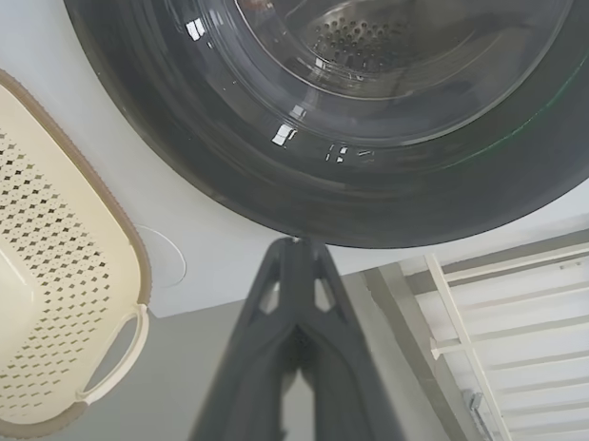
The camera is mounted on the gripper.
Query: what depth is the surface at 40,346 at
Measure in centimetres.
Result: about 46.5 cm
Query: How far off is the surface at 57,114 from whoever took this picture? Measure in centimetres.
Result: about 44.5 cm
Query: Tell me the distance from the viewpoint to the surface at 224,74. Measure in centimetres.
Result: about 37.5 cm
